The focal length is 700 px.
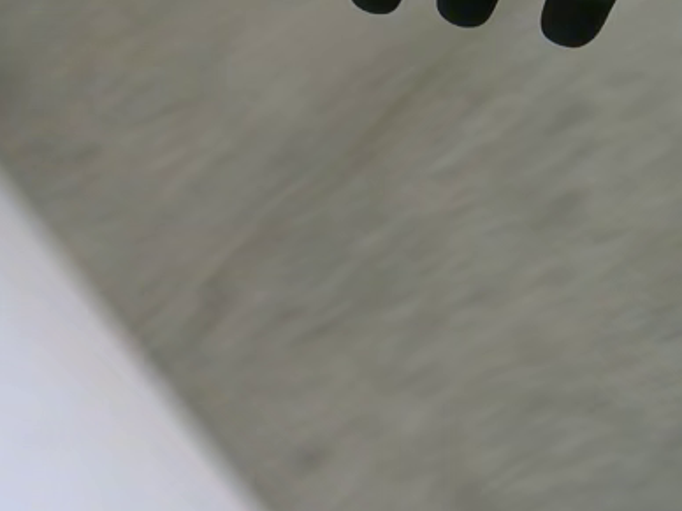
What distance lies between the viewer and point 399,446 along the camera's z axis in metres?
0.63

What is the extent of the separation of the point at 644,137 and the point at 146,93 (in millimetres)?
501

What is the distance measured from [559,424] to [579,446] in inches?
0.90

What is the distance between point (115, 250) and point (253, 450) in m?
0.26

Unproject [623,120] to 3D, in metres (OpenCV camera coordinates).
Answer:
(0.246, -0.119, 0.645)

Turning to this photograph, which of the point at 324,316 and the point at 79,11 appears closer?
the point at 324,316

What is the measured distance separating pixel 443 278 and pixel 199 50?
1.205 ft

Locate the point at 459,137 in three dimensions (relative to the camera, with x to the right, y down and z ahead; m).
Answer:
(0.110, -0.111, 0.673)

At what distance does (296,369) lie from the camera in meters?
0.66

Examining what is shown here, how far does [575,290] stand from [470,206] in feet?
0.38

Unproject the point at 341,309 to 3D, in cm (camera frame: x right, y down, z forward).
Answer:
(-0.1, 5.2, 66.4)

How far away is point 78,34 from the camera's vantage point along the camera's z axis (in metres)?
0.80

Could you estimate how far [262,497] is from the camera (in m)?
0.64

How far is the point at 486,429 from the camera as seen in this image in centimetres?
61.7

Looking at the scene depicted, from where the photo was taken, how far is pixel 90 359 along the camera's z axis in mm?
618

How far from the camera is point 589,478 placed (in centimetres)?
59.4

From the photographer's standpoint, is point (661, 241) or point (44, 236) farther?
point (44, 236)

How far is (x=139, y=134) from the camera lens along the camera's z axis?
75.2 centimetres

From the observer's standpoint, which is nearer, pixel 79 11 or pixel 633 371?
pixel 633 371

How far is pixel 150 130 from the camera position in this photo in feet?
2.46

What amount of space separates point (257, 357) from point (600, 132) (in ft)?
1.23
